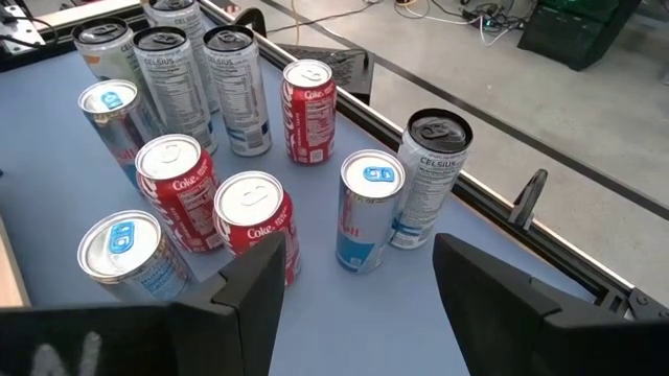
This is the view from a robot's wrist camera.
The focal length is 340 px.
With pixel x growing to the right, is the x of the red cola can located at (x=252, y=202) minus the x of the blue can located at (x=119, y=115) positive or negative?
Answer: positive
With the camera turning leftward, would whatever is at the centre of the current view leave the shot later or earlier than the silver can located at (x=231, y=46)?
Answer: earlier
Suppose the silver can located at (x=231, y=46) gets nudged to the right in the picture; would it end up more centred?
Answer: yes
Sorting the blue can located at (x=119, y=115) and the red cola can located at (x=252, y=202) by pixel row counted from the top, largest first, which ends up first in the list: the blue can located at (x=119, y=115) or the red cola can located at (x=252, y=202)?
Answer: the red cola can
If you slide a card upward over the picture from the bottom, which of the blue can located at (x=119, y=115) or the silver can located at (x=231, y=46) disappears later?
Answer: the silver can
